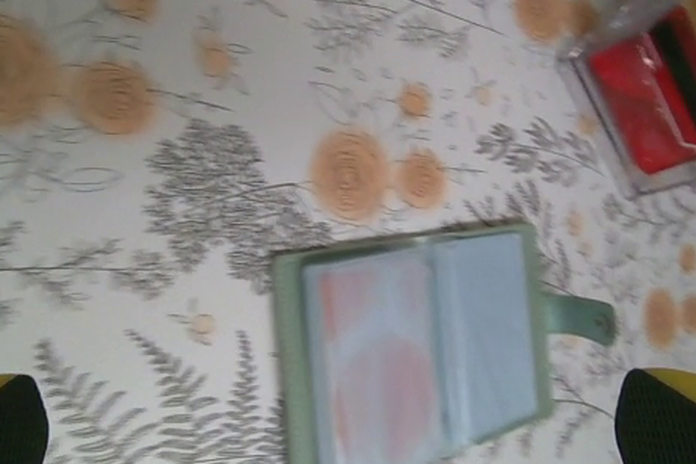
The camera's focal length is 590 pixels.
Query: What would you say the width of the card holder at (411, 357) is in centimetres?
Result: 10.3 cm.
Query: Estimate the distance that separates the pinkish-red credit card at (361, 349) and the blocks at (675, 77). In centimetres, please.
Result: 24.8 cm.
